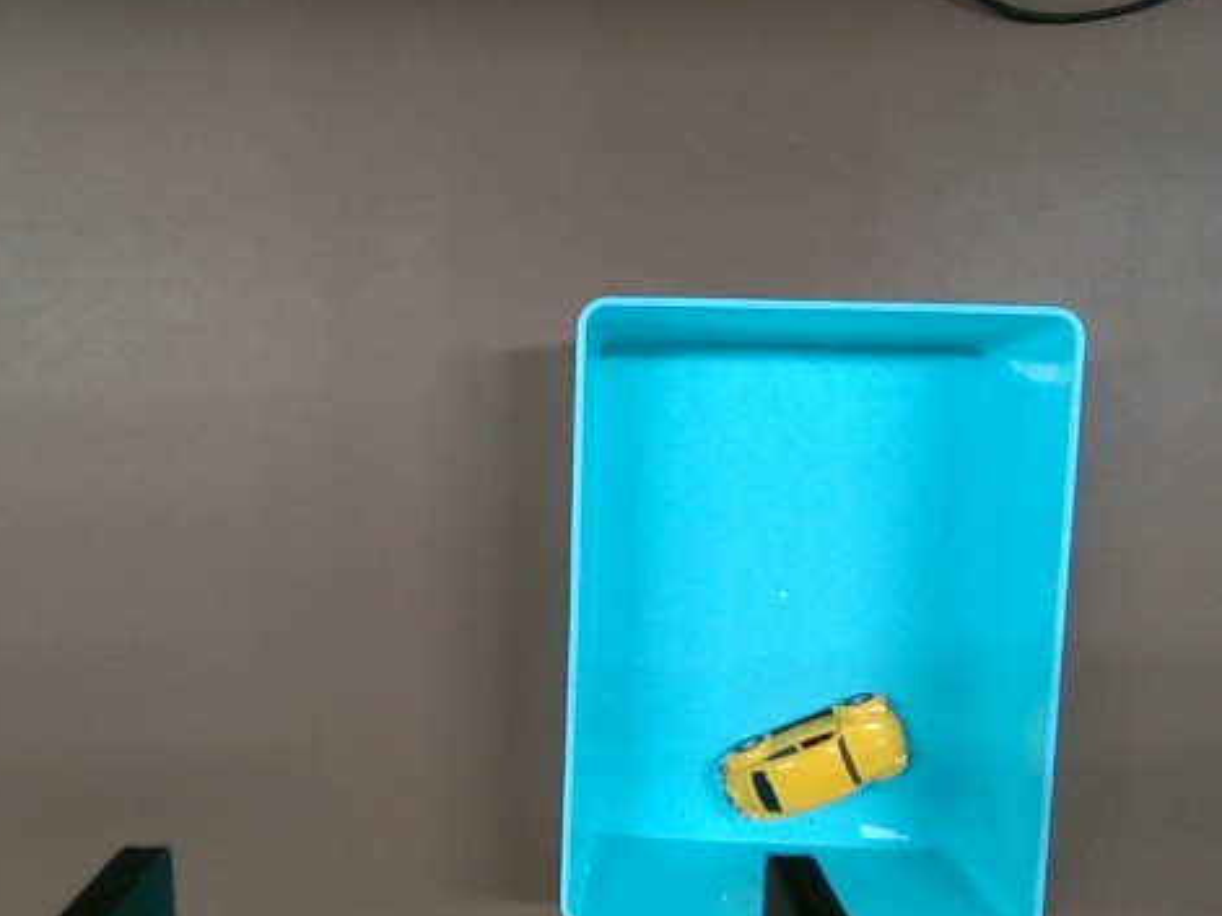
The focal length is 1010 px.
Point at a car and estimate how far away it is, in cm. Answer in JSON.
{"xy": [818, 759], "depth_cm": 56.4}
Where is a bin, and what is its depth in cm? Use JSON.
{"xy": [826, 333], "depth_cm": 54.9}
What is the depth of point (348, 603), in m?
0.608
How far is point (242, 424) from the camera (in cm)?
60.3
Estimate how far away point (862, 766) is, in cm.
56.8
